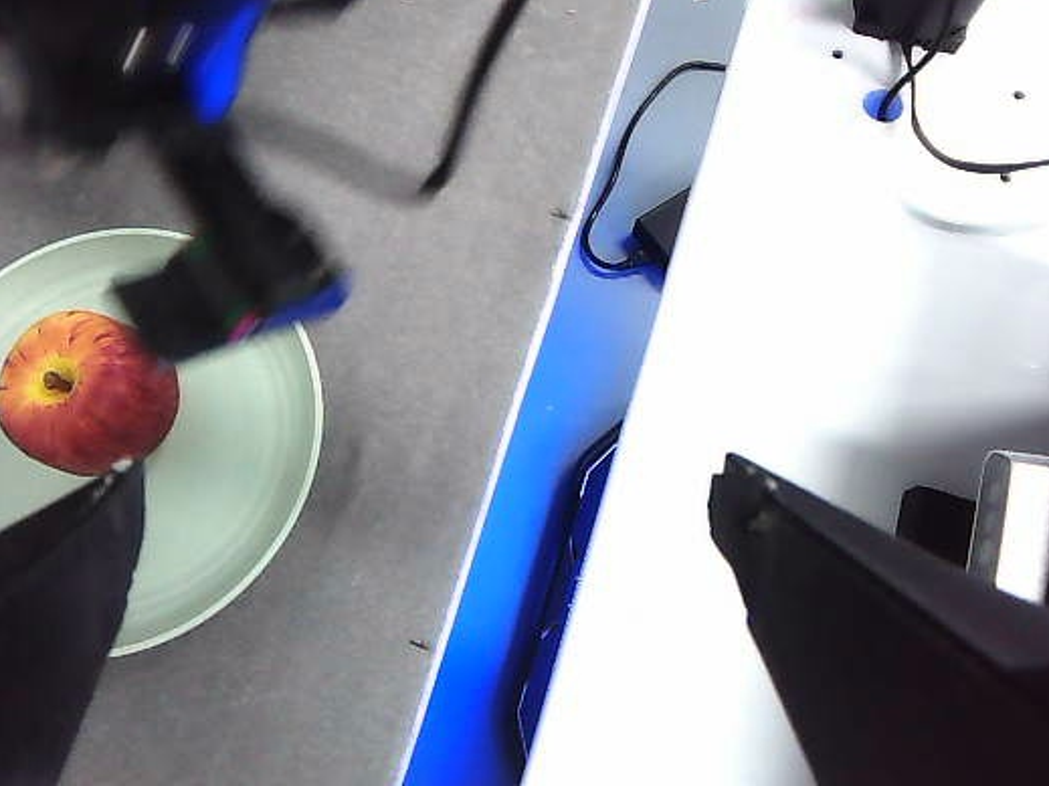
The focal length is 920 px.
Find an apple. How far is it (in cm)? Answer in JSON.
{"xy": [85, 401], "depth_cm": 37.1}
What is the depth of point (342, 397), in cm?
44.7
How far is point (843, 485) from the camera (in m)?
0.415
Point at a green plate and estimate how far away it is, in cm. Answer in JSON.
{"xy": [229, 473], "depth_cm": 43.2}
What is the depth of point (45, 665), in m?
0.101
